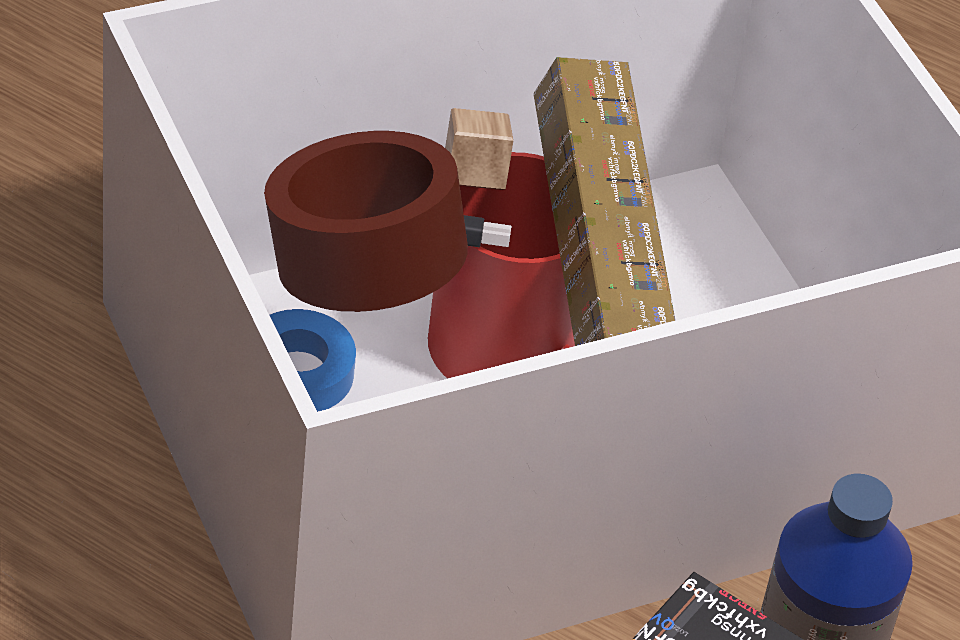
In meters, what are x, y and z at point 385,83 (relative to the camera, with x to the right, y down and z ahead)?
(-0.053, -0.132, 1.651)

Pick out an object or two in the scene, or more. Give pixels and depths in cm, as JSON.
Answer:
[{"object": "block", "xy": [480, 147], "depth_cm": 160.1}, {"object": "bottle", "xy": [841, 566], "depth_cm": 146.3}]

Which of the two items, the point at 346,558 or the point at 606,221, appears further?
the point at 606,221

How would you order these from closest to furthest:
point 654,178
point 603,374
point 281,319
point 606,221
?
point 603,374
point 606,221
point 281,319
point 654,178

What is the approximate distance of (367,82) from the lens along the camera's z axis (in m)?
1.65

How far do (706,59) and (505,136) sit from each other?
0.20m

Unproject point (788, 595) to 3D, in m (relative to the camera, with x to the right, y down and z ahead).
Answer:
(0.155, 0.138, 1.484)

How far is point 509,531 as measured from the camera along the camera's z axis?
1.49 meters

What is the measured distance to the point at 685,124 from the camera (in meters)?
1.78

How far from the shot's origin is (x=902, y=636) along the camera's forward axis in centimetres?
158.8

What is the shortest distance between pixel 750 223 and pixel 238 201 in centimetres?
32.2

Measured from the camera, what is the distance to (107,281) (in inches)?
66.01

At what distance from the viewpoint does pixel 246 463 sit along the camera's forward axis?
1.48m

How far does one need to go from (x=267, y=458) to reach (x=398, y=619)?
4.85 inches

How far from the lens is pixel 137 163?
1.54 metres

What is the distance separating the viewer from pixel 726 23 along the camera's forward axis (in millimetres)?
1730

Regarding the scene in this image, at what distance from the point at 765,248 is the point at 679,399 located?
0.33m

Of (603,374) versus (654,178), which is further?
(654,178)
